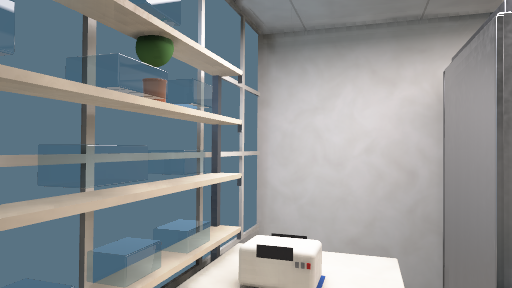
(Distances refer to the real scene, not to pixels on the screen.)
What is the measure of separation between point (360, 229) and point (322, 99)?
1.486 metres

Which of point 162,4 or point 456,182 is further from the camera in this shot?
point 456,182

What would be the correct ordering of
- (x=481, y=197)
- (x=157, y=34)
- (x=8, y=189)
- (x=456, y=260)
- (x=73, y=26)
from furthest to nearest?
(x=456, y=260), (x=481, y=197), (x=157, y=34), (x=73, y=26), (x=8, y=189)

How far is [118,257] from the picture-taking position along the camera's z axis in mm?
1790

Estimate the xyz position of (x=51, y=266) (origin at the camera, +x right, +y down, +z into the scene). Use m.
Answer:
(-0.827, 0.495, 1.412)

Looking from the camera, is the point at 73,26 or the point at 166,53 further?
the point at 166,53

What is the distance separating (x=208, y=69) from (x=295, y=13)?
1.514 meters

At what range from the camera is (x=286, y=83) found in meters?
4.062

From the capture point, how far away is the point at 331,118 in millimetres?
3898

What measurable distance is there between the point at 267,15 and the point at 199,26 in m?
1.181

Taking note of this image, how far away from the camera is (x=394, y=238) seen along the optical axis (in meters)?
3.678

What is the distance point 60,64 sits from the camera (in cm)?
145.0

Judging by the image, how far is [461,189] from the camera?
8.584 feet

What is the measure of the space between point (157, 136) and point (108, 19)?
787 mm

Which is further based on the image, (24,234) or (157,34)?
(157,34)

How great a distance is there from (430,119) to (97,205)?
3.364 m

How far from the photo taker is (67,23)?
1.483 meters

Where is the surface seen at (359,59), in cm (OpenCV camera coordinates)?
(113.1, -92.3, 381.4)

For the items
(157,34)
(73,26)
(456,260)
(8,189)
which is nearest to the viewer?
(8,189)

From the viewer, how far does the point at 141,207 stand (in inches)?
77.55

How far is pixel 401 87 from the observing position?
367.9 cm

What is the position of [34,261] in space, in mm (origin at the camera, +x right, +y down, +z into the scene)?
(-850, 451, 1340)

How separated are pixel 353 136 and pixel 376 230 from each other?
3.395 feet
